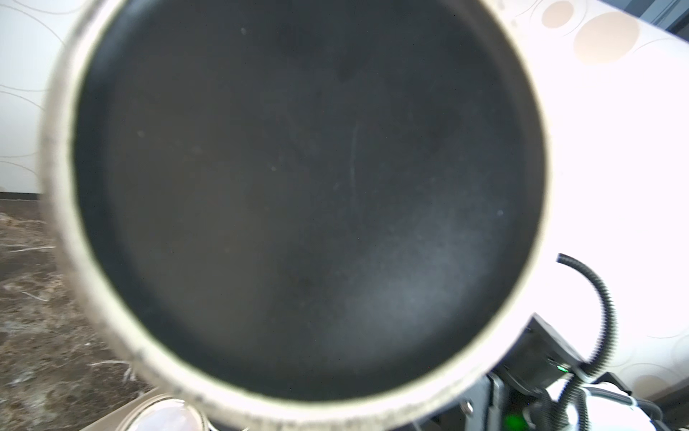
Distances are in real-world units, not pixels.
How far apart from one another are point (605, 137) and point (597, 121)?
35 mm

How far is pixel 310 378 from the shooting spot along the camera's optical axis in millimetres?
75

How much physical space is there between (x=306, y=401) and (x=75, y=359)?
1.429 feet

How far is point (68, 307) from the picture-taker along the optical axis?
342 millimetres

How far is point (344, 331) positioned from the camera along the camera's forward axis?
8.0cm

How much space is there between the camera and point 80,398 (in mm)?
293

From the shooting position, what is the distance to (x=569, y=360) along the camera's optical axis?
6.56 inches

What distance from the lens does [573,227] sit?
0.56 metres

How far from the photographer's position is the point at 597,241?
545 millimetres

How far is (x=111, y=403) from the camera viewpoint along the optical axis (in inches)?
12.07

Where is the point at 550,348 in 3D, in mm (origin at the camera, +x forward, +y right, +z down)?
(171, 149, 88)

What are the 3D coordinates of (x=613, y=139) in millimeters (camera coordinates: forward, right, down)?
(528, 596, -157)

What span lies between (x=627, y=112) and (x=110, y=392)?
1.03m

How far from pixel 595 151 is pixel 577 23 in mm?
277

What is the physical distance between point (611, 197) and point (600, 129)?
142 millimetres

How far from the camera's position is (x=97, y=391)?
1.004ft

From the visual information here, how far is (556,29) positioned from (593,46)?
0.278 feet

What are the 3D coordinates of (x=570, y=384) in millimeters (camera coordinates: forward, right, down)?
(169, 161, 111)
